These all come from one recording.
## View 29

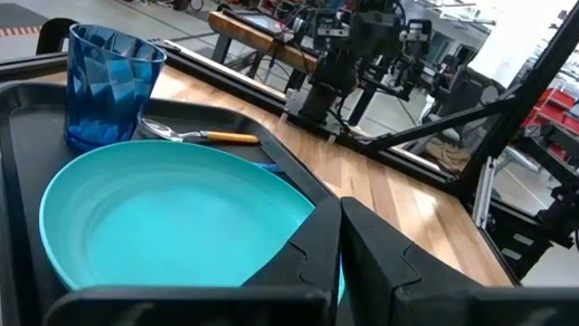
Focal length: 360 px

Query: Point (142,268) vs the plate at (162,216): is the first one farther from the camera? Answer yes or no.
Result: no
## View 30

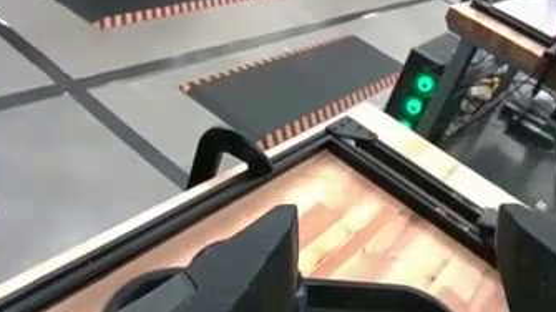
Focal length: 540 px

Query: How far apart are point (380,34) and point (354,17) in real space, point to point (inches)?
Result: 9.3
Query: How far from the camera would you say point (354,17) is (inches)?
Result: 145.6
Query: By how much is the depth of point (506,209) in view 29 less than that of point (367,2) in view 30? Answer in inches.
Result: 127.8
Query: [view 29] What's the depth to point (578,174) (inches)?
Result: 27.8
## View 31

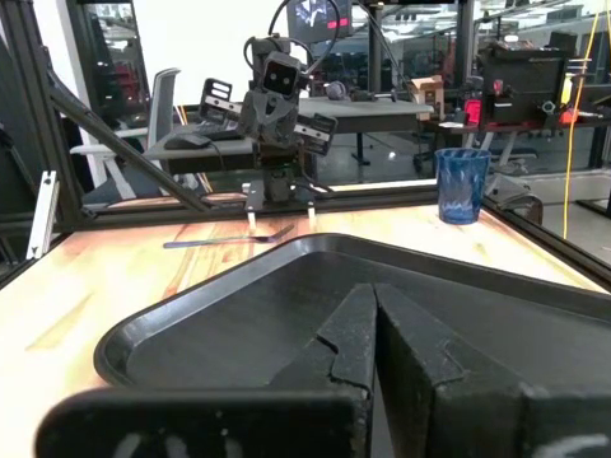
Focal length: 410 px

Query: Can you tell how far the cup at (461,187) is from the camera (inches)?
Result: 25.7
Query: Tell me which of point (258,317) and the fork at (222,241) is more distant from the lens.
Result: fork at (222,241)
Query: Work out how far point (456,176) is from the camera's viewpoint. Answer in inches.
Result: 25.7
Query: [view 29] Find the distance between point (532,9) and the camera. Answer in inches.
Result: 159.3
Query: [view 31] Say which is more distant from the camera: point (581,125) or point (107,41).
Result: point (107,41)
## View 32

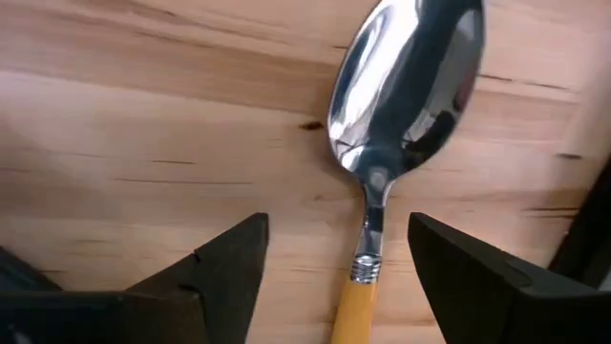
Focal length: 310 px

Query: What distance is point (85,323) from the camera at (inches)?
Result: 1.4
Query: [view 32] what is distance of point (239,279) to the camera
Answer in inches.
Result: 2.9
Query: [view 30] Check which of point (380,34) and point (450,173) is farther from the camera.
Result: point (380,34)
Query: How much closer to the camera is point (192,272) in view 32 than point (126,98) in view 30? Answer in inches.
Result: 87.7
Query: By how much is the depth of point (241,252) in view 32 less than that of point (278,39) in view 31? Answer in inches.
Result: 19.8
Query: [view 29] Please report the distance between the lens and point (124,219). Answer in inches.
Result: 11.9
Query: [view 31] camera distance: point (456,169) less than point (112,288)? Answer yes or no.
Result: no
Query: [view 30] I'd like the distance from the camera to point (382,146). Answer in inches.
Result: 32.0
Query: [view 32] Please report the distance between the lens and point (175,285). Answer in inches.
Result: 2.3
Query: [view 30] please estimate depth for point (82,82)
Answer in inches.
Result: 90.5
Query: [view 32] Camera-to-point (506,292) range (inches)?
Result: 2.4
